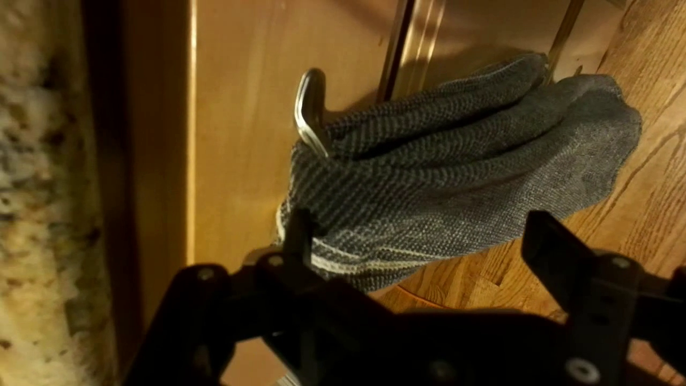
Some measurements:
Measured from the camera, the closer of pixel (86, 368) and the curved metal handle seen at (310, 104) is pixel (86, 368).
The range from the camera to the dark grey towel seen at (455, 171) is 0.202 m.
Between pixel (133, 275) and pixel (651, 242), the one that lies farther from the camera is pixel (651, 242).
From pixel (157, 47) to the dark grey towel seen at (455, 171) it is 0.144 m.
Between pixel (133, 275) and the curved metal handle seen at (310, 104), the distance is 0.103 m.
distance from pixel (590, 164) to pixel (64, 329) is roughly 0.382 m
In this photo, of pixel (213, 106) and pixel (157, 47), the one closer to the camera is pixel (157, 47).
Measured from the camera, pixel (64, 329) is 0.116 m away.
